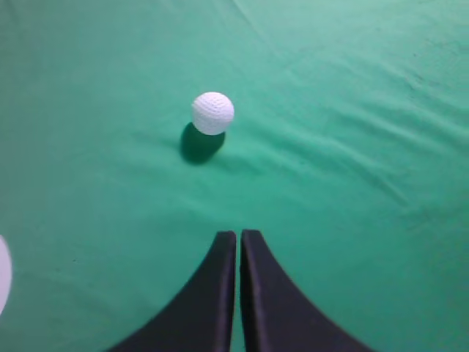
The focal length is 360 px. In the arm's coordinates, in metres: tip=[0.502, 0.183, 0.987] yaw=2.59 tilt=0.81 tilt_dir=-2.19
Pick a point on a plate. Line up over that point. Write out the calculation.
Plate: pixel (3, 276)
Where the gripper would land: (219, 301)
Offset right in the image ≈ -0.162 m
Offset up in the image ≈ 0.015 m
Image right, in the arm's axes = (cos(yaw), sin(yaw)) = (cos(2.59), sin(2.59)) = (-0.852, 0.524)
Image up, in the arm's axes = (-sin(yaw), cos(yaw)) = (-0.524, -0.852)
Move = offset right × image right + offset up × image up = -0.162 × (-0.852, 0.524) + 0.015 × (-0.524, -0.852) = (0.130, -0.098) m
Goal = tip + move = (0.502, 0.183) + (0.130, -0.098) = (0.632, 0.085) m
Length of the move = √(0.130² + (-0.098)²) = 0.163 m
Lined up before moving (within 0.02 m)? 0.163 ≥ 0.02, so no
